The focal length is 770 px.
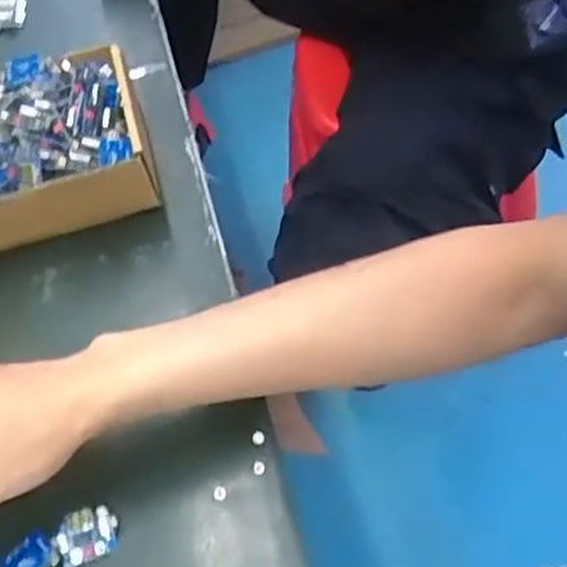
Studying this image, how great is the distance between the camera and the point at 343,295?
40.5 centimetres

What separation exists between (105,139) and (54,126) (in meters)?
0.036

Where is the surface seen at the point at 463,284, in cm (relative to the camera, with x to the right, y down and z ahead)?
(9.1, 0.0, 39.6)

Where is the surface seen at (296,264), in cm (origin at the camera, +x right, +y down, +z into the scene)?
(1.2, -1.8, 72.1)

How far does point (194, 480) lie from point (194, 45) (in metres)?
0.980

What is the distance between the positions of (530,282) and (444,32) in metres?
0.444

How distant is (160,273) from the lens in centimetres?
50.2

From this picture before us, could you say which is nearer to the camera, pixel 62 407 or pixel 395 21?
pixel 62 407

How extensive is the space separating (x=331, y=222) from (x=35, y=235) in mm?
290

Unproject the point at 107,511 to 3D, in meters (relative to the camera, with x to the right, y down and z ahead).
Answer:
(-0.092, 0.117, 0.402)

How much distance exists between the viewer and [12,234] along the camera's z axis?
0.516 metres

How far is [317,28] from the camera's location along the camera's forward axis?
1.063m

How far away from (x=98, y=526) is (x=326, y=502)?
0.633 metres

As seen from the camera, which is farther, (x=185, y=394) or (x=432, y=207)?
(x=432, y=207)

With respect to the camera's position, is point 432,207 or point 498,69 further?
point 498,69

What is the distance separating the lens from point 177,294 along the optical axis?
1.620 ft

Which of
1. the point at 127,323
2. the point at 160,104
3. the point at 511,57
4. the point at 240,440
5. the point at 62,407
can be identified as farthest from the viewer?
the point at 511,57

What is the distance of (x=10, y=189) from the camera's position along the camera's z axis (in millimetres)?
495

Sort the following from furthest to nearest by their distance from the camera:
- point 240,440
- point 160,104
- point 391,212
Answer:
point 391,212, point 160,104, point 240,440

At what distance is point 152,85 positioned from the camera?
2.038 ft

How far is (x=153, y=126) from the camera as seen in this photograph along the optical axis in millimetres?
579

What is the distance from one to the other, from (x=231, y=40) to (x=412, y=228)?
4.181 ft

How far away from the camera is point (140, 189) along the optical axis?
1.703ft
